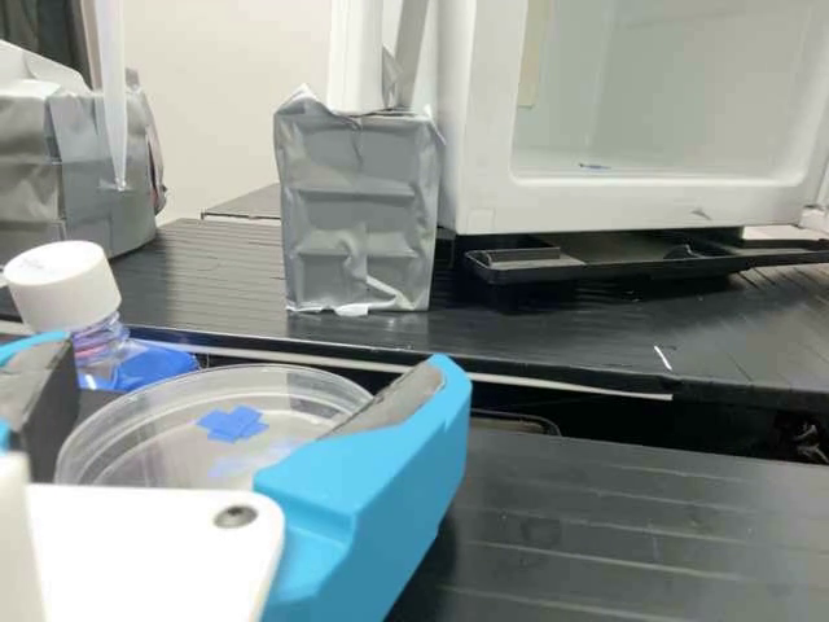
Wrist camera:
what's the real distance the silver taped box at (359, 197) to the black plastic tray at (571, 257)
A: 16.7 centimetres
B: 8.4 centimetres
A: 16.7 centimetres
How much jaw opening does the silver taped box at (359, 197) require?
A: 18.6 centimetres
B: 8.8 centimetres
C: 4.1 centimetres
B: 8.8 centimetres
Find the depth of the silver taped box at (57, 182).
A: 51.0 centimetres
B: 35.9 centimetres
B: 35.9 centimetres
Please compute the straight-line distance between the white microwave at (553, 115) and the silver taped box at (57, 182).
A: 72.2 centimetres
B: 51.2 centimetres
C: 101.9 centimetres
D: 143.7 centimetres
B: 51.2 centimetres
